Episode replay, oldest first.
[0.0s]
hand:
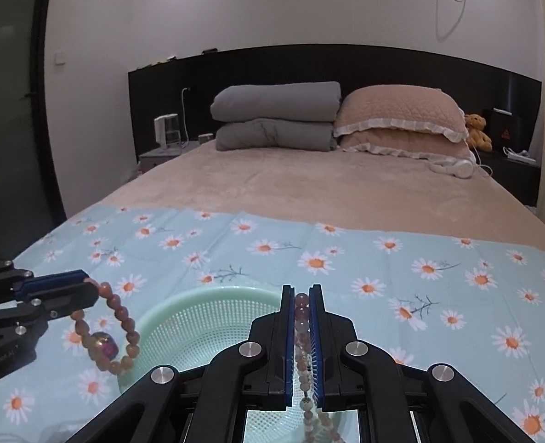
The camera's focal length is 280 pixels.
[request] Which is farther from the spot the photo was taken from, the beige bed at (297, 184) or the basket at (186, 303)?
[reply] the beige bed
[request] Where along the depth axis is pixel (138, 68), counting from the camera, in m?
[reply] 1.844 metres
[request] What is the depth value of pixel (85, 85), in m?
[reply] 1.516 metres
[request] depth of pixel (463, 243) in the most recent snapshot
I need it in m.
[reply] 0.489 metres
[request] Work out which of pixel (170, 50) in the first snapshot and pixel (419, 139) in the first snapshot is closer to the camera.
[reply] pixel (419, 139) in the first snapshot
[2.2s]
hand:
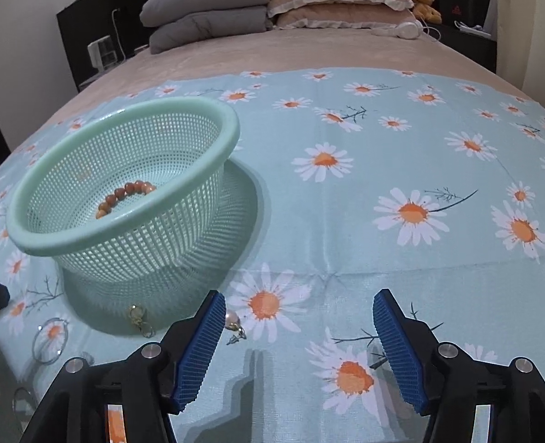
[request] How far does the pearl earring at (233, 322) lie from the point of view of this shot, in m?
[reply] 0.170 metres
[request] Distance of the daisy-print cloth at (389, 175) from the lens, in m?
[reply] 0.237 metres
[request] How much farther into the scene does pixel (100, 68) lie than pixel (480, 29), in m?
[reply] 0.341 metres
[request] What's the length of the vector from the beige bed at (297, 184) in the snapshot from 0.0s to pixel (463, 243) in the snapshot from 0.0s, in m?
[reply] 0.504 metres
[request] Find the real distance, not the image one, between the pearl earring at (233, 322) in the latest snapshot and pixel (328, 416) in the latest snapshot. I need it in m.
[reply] 0.082 metres
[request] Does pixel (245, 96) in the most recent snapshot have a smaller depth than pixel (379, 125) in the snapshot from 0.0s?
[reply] yes
